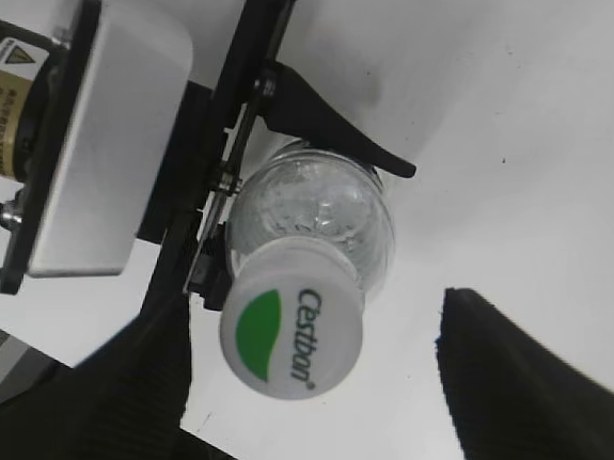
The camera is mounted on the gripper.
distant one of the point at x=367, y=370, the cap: The point at x=367, y=370
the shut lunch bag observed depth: Not in view
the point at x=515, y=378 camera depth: 3.2 in
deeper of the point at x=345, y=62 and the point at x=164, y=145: The point at x=345, y=62
